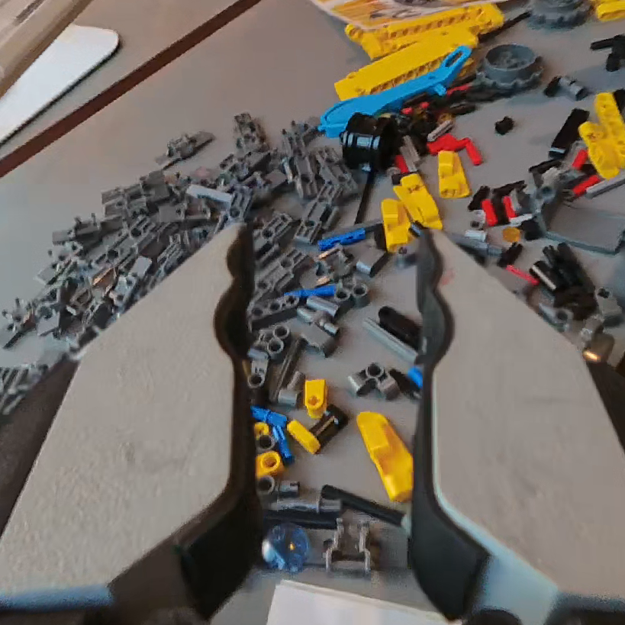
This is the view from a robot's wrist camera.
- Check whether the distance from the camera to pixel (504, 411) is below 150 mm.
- yep
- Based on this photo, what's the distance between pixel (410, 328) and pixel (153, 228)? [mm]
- 148 mm
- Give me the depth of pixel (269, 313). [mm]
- 277 mm
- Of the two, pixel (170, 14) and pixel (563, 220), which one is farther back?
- pixel (170, 14)
